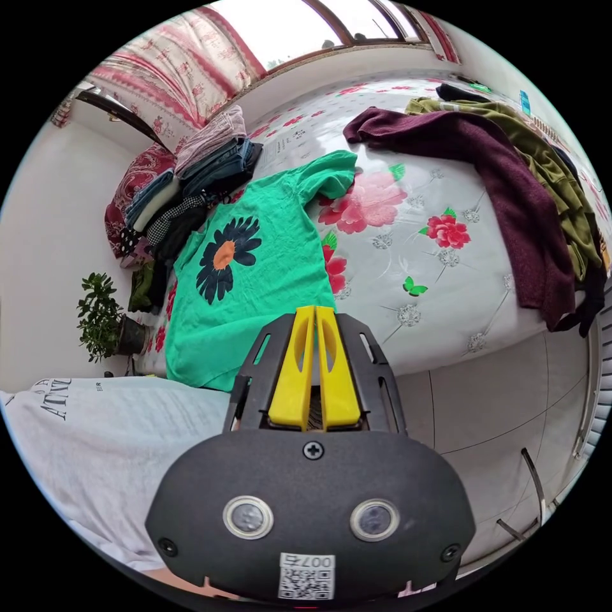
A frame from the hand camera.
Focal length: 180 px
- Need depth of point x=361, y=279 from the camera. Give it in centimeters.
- 35.7 cm
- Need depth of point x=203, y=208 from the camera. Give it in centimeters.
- 85.5 cm
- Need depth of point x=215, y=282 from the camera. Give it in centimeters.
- 60.4 cm
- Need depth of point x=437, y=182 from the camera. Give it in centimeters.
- 31.3 cm
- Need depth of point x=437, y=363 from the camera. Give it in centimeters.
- 27.7 cm
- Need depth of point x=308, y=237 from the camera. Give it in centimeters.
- 45.2 cm
